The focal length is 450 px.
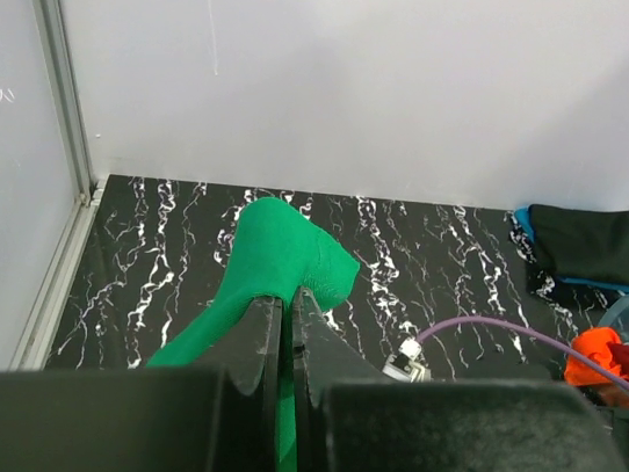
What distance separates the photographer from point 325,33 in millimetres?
695

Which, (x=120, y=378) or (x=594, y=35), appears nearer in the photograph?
(x=120, y=378)

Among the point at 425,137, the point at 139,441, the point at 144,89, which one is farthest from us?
the point at 425,137

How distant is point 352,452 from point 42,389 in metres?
0.025

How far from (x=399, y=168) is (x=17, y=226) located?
2.180 feet

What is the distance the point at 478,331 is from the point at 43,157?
740 mm

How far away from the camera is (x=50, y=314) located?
622 millimetres

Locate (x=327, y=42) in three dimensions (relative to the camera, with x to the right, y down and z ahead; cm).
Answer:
(2.0, -30.2, 70.6)

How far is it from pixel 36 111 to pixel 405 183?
0.666 m

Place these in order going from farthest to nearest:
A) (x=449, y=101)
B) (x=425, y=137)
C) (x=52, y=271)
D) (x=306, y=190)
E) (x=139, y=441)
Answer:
(x=306, y=190) → (x=425, y=137) → (x=449, y=101) → (x=52, y=271) → (x=139, y=441)

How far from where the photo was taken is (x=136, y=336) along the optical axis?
62.7 cm

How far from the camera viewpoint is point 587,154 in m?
0.930

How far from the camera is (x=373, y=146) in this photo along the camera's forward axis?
862mm

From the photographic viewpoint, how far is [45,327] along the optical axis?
60.8 centimetres

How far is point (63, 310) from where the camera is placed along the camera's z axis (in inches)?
24.84

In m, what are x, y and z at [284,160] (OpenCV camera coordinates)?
(-0.057, -0.144, 0.867)

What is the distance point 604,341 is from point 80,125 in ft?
2.953

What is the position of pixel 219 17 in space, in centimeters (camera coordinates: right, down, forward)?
(-14.0, -32.2, 66.1)

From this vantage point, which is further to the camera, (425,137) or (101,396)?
(425,137)

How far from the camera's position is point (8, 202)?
0.562 m

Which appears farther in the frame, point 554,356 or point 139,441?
point 554,356

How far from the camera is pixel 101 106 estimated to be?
743 mm

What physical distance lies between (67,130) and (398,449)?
83.7 cm
